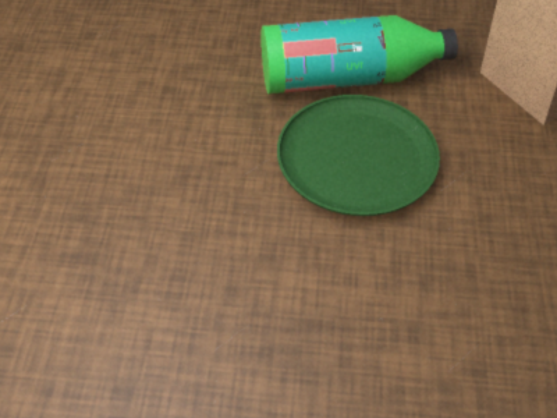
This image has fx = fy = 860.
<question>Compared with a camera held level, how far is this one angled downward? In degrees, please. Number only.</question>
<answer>51</answer>
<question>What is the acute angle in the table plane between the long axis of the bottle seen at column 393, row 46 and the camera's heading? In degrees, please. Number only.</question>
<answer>82</answer>
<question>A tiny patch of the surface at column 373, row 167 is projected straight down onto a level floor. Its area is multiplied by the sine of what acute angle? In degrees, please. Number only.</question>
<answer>90</answer>
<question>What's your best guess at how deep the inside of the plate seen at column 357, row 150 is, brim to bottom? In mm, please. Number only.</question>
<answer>9</answer>
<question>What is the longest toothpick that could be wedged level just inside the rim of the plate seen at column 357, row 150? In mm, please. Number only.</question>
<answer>140</answer>
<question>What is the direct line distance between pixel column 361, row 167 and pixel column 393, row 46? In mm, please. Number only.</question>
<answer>122</answer>
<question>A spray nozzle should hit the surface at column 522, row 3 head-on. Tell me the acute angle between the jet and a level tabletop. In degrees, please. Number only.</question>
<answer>0</answer>
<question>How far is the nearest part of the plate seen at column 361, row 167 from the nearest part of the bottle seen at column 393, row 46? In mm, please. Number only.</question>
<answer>9</answer>
